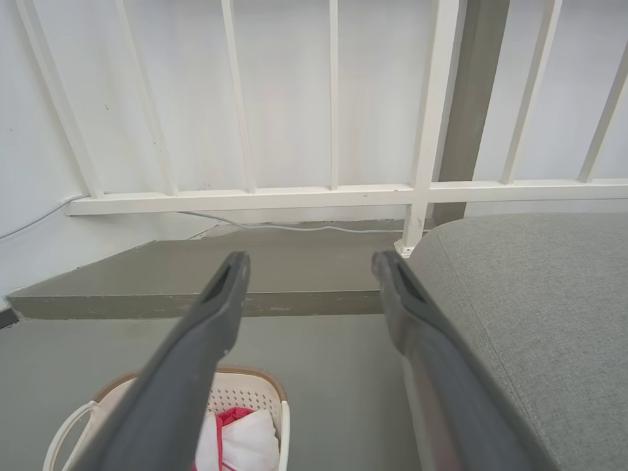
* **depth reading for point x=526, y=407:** 24.6 cm.
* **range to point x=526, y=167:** 80.9 cm.
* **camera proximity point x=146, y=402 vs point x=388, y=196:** Point x=146, y=402.
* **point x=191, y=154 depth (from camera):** 95.0 cm.
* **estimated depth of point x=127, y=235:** 90.0 cm.
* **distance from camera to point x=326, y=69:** 84.4 cm.
